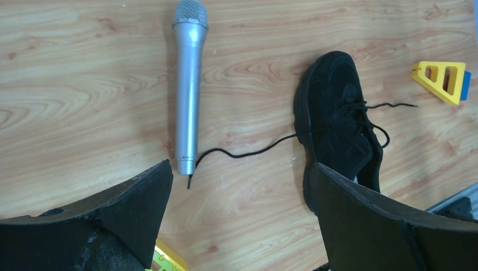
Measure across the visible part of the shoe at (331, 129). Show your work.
True span ≈ 11.0 cm
Edge pixels: (300, 141), (367, 117)
Span in the image = √((367 − 300)² + (141 − 117)²) = 71 px
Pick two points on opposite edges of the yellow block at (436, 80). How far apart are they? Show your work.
True span ≈ 7.2 cm
Edge pixels: (435, 95), (439, 61)
Span in the image = √((439 − 435)² + (95 − 61)²) = 34 px
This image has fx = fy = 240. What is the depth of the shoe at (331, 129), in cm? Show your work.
Distance from the camera = focal length × true span / span in the image = 240 × 11.0 / 71 = 37.2 cm
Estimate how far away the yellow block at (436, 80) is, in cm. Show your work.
Distance from the camera = focal length × true span / span in the image = 240 × 7.2 / 34 = 50.8 cm
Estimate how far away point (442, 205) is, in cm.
56.8
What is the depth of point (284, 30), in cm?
41.1
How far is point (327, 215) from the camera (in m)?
0.12
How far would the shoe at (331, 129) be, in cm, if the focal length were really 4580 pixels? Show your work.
Distance from the camera = focal length × true span / span in the image = 4580 × 11.0 / 71 = 709.6 cm
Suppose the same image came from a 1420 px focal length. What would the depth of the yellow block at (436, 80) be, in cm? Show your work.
Distance from the camera = focal length × true span / span in the image = 1420 × 7.2 / 34 = 300.7 cm
